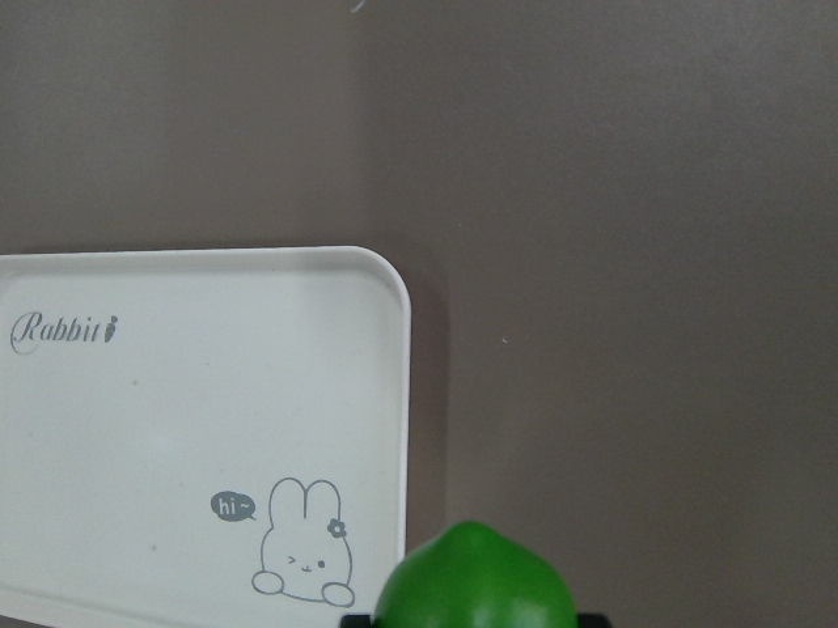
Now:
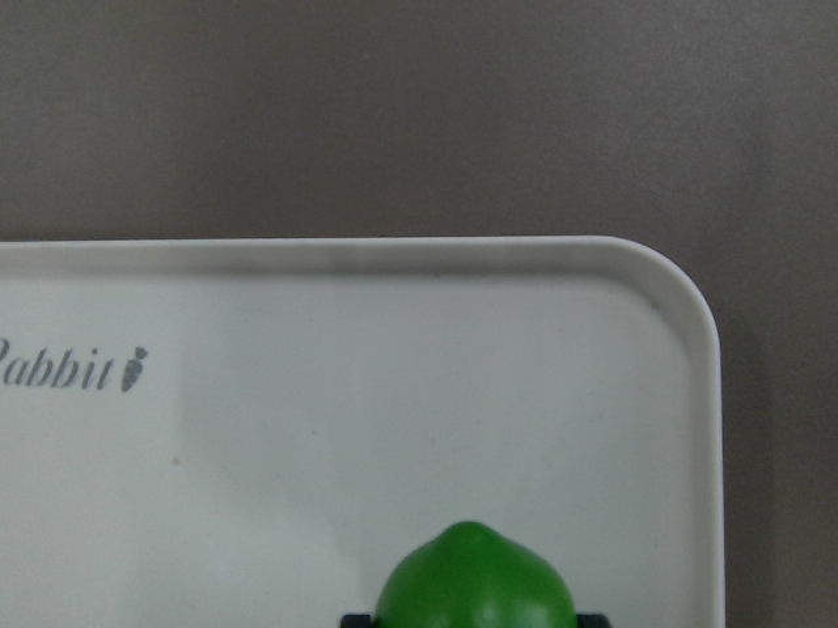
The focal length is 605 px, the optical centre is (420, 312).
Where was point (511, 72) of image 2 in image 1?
[317, 142]
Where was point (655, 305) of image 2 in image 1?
[387, 287]
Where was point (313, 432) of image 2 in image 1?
[207, 365]
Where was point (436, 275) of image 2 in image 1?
[273, 270]
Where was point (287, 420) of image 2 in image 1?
[193, 358]
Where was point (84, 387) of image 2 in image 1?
[84, 340]
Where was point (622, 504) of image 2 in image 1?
[368, 403]
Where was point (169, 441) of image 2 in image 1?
[130, 371]
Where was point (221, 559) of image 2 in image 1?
[159, 439]
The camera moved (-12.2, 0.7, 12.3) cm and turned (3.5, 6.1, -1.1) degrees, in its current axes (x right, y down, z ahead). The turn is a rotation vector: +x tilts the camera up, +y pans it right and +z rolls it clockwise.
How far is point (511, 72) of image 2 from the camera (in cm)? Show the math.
In image 1: (317, 142)
Lens distortion: small
Without the rotation = (317, 142) rotated by (-3.5, -6.1, 1.1) degrees = (254, 175)
Shift in x = 254 - 511 = -257 px
Pixels from centre = 254 - 420 = -166 px
Depth = (focal length * move right - pixels from centre * move ahead) / shift = (605 * (-12.2) - (-166) * 12.3) / (-257) = (-7381 - (-2041.8)) / (-257) = -5339.2 / (-257) = 20.8 cm
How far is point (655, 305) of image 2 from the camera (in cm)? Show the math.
In image 1: (387, 287)
Lens distortion: small
Without the rotation = (387, 287) rotated by (-3.5, -6.1, 1.1) degrees = (322, 323)
Shift in x = 322 - 655 = -333 px
Pixels from centre = 322 - 420 = -98 px
Depth = (focal length * move right - pixels from centre * move ahead) / shift = (605 * (-12.2) - (-98) * 12.3) / (-333) = (-7381 - (-1205.4)) / (-333) = -6175.6 / (-333) = 18.5 cm
